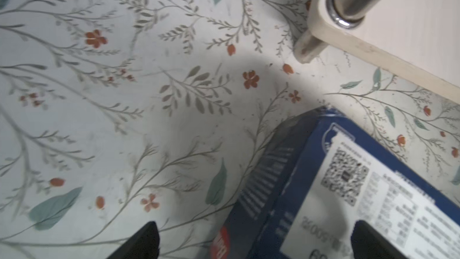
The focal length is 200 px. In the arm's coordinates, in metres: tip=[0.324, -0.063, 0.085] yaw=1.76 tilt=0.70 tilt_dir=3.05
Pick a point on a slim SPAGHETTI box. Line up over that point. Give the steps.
Slim SPAGHETTI box: pixel (326, 179)
Going straight down, the gripper lands at: (251, 230)
Error right in the picture ≈ 0.039 m
Error up in the picture ≈ 0.023 m
Picture right, in the arm's axes = (cos(yaw), sin(yaw)) = (cos(1.76), sin(1.76)) = (-0.188, 0.982)
Picture up, in the arm's axes = (-sin(yaw), cos(yaw)) = (-0.982, -0.188)
Move = error right * picture right + error up * picture up = 0.039 * (-0.188, 0.982) + 0.023 * (-0.982, -0.188) = (-0.030, 0.034) m
Goal = tip + move = (0.324, -0.063) + (-0.030, 0.034) = (0.294, -0.029) m
Distance to move = sqrt((-0.030)^2 + 0.034^2) = 0.045 m
Lined up to begin with (within 0.02 m)? 0.045 >= 0.02, so no
